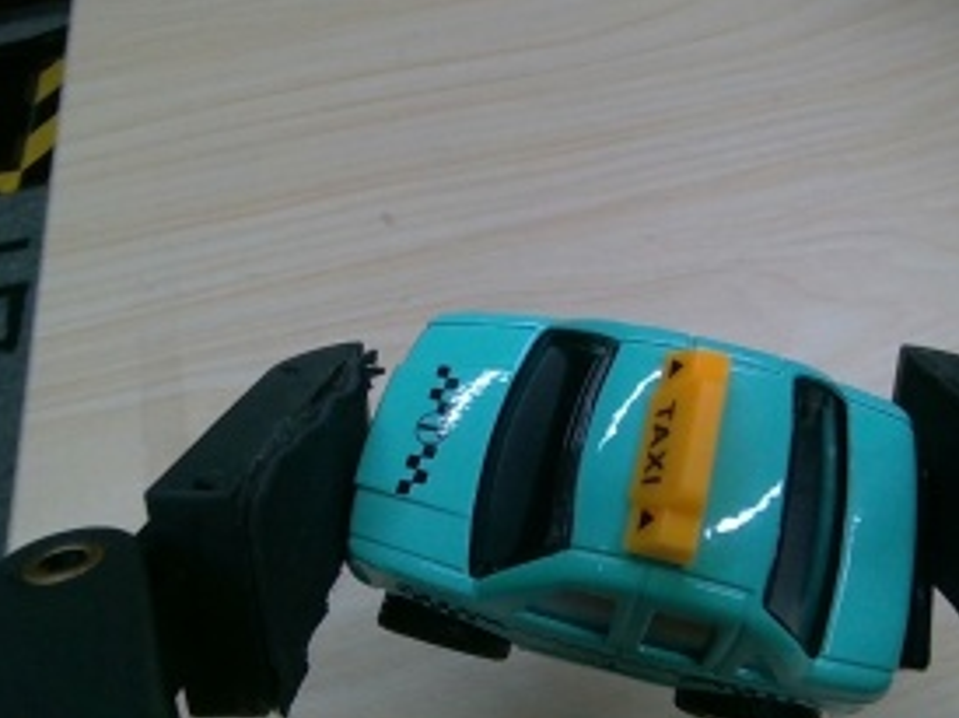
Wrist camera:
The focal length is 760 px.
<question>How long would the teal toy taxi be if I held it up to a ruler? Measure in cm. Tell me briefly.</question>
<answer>Looks like 5.7 centimeters.</answer>
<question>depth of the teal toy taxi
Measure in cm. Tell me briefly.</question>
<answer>Looks like 6.9 centimeters.</answer>
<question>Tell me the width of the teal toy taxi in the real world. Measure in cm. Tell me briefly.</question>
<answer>3.4 centimeters or so.</answer>
